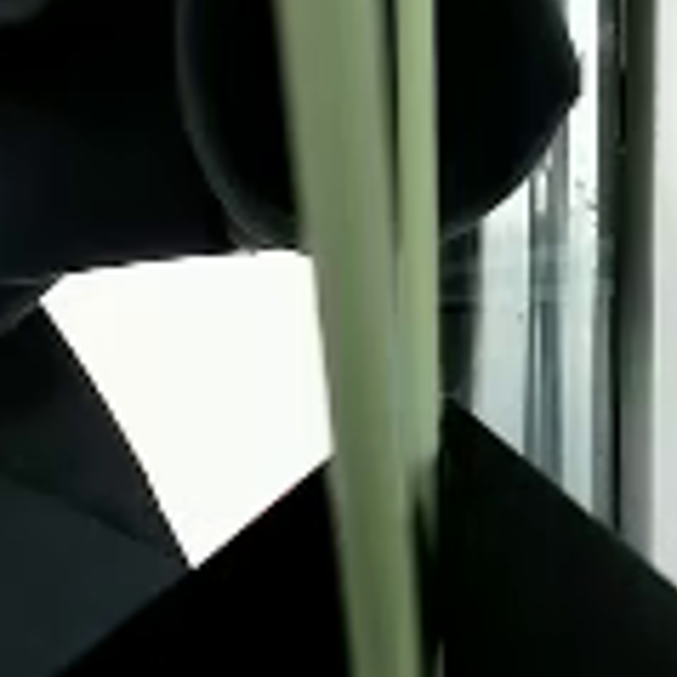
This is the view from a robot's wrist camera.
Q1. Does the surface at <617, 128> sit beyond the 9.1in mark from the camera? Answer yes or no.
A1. yes

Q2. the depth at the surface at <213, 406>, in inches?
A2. 11.7in

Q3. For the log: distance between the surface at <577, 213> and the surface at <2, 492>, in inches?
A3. 5.7in

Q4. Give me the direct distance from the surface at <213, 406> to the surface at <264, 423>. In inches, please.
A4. 0.5in

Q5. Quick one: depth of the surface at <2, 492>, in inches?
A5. 11.3in

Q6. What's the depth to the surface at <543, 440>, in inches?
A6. 12.5in

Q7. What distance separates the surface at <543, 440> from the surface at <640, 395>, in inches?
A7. 1.1in

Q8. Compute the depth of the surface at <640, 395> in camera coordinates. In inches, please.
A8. 12.8in

